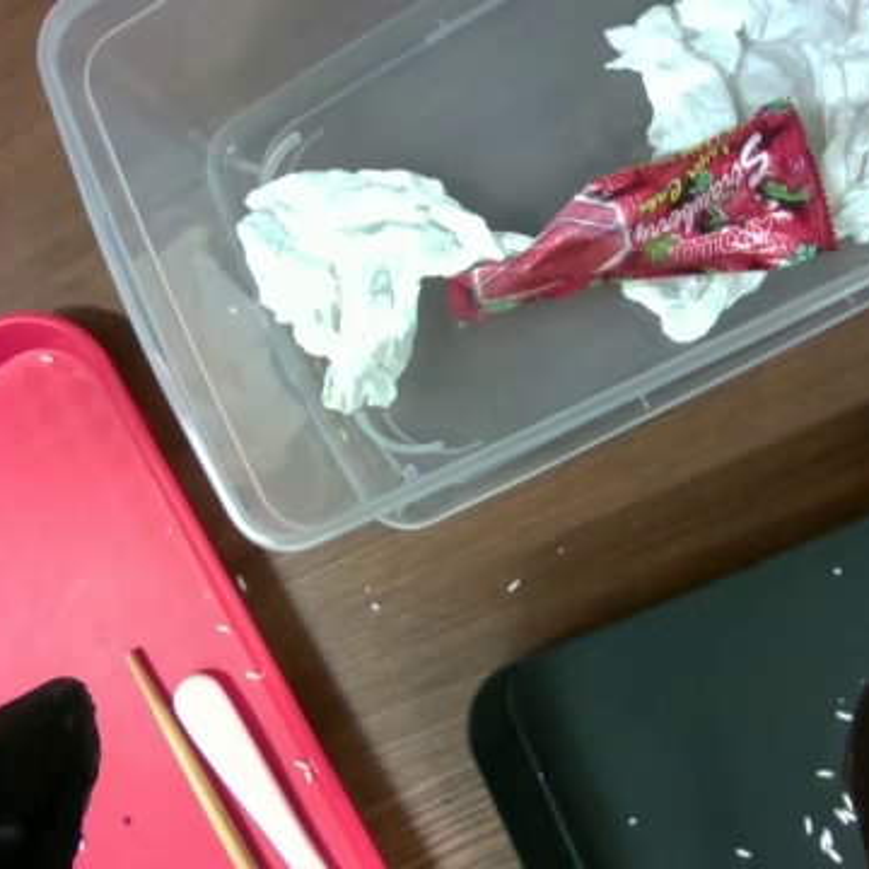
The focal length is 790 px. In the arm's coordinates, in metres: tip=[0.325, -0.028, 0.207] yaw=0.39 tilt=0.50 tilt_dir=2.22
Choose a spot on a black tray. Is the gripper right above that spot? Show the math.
Black tray: at (657, 732)
Going straight down, the gripper lands at: (547, 550)
Error right in the image ~ 0.042 m
Error up in the image ~ -0.068 m
Image right, in the arm's axes = (cos(yaw), sin(yaw)) = (cos(0.39), sin(0.39)) = (0.925, 0.380)
Image up, in the arm's axes = (-sin(yaw), cos(yaw)) = (-0.380, 0.925)
Move = error right * image right + error up * image up = 0.042 * (0.925, 0.380) + (-0.068) * (-0.380, 0.925) = (0.065, -0.047) m
New position = tip + move = (0.325, -0.028) + (0.065, -0.047) = (0.390, -0.075) m
Length of the move = sqrt(0.065**2 + (-0.047)**2) = 0.080 m
Lined up (within 0.02 m)? 0.080 >= 0.02, so no
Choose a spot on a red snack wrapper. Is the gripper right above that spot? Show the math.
Red snack wrapper: at (715, 208)
Going straight down, the gripper lands at: (547, 550)
Error right in the image ~ 0.059 m
Error up in the image ~ 0.123 m
Image right, in the arm's axes = (cos(yaw), sin(yaw)) = (cos(0.39), sin(0.39)) = (0.925, 0.380)
Image up, in the arm's axes = (-sin(yaw), cos(yaw)) = (-0.380, 0.925)
Move = error right * image right + error up * image up = 0.059 * (0.925, 0.380) + 0.123 * (-0.380, 0.925) = (0.008, 0.136) m
New position = tip + move = (0.325, -0.028) + (0.008, 0.136) = (0.333, 0.108) m
Length of the move = sqrt(0.008**2 + 0.136**2) = 0.136 m
Lined up (within 0.02 m)? 0.136 >= 0.02, so no
